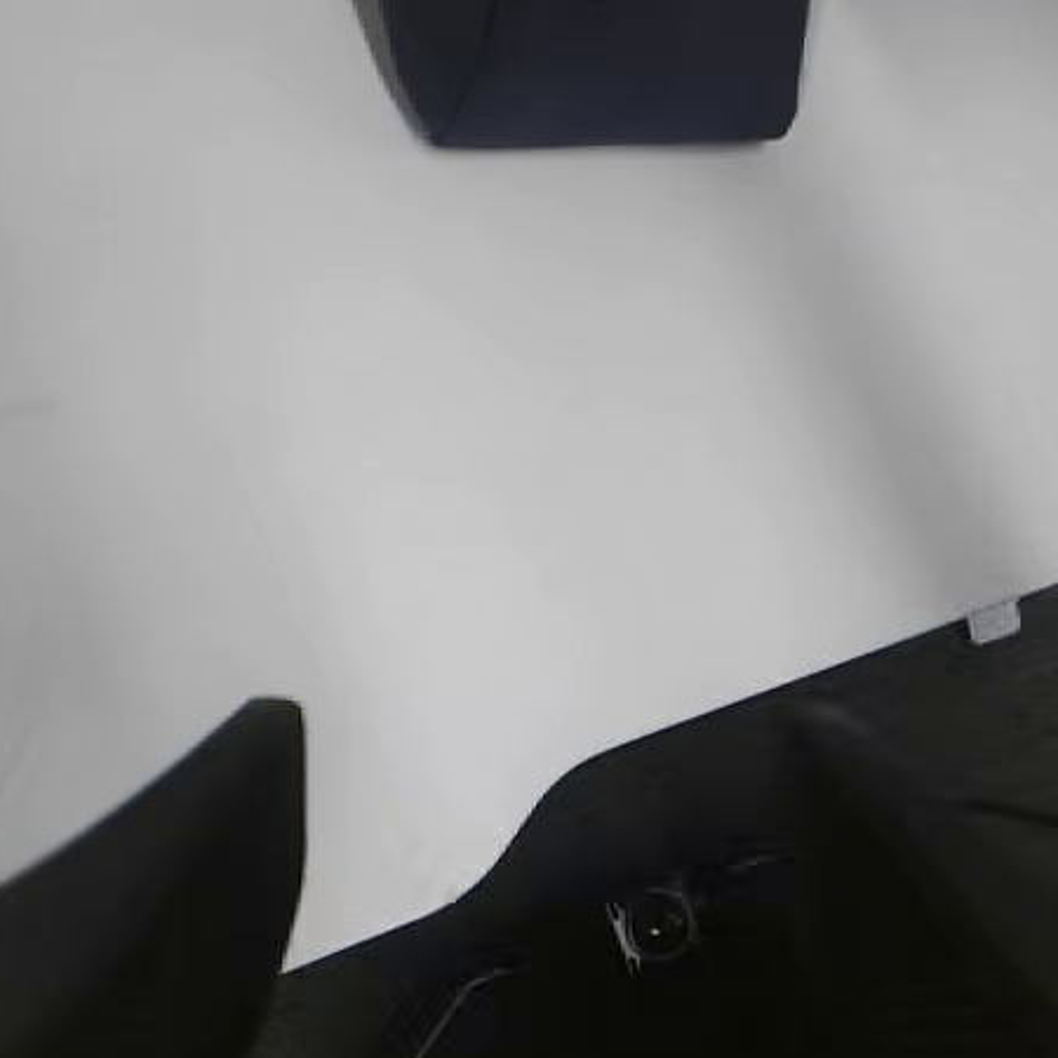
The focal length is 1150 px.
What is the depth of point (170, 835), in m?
0.087
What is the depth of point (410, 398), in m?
0.366
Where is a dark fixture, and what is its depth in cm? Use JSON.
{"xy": [661, 925], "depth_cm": 90.1}
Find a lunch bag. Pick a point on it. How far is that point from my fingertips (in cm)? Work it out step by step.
Where the fingertips would meet: pixel (553, 830), depth ~ 12.0 cm
Lunch bag: pixel (603, 71), depth ~ 35.7 cm
Ahead = object depth - fingertip depth = 35.7 - 12.0 = 23.7 cm
Right of the fingertips ~ 2.0 cm
Down from the fingertips ~ -17.1 cm
Total distance = sqrt(ahead**2 + right**2 + down**2) = sqrt(23.7**2 + 2.0**2 + (-17.1)**2) = 29.3 cm
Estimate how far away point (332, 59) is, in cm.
40.1
